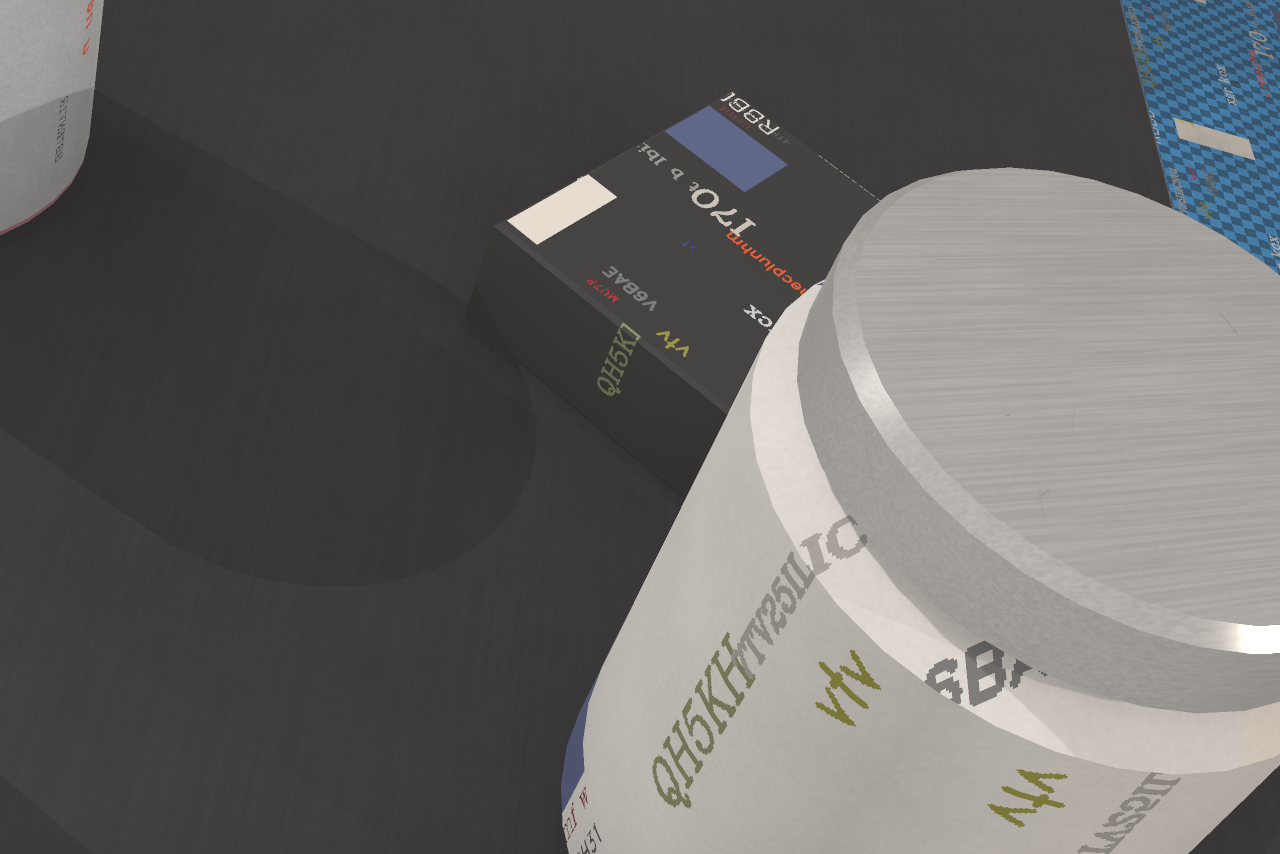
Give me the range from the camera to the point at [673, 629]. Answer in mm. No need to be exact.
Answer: 228mm
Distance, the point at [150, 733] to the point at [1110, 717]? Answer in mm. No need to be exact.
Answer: 140mm
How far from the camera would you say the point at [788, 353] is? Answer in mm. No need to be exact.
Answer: 216mm
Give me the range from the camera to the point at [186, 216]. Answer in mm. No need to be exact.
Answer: 333mm
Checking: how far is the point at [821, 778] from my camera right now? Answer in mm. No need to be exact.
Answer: 208mm
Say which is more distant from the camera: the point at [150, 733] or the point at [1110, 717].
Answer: the point at [150, 733]
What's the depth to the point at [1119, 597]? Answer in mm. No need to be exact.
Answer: 180mm
